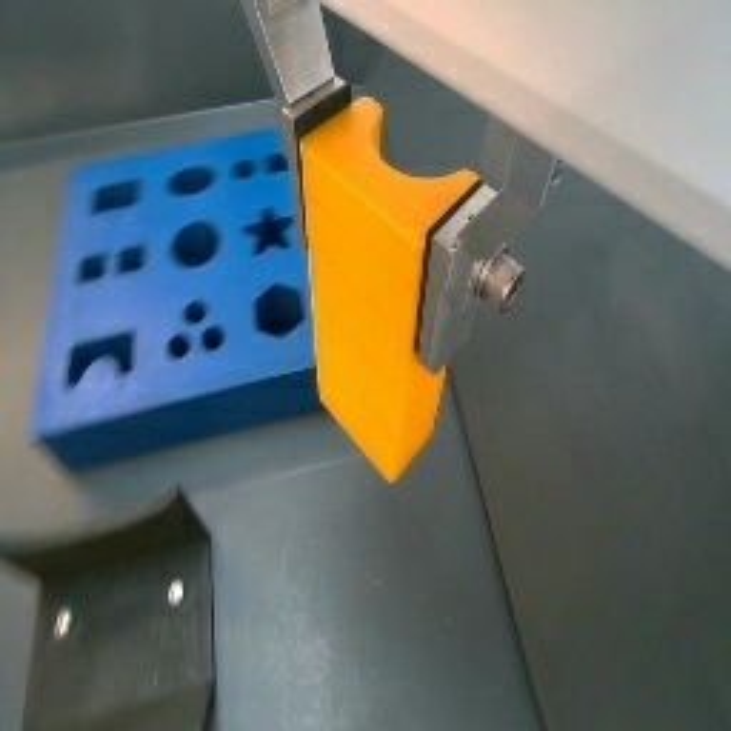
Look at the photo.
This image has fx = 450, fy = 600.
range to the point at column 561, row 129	7.2 cm
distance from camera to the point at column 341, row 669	29.7 cm
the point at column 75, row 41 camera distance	49.0 cm
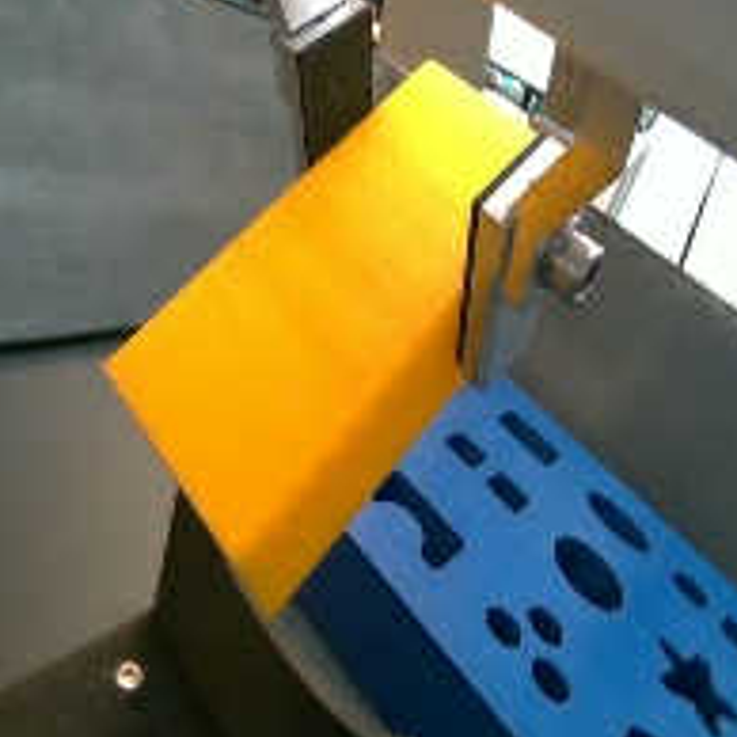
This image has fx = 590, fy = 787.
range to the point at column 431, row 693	25.5 cm
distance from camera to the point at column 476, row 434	38.4 cm
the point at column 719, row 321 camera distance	50.2 cm
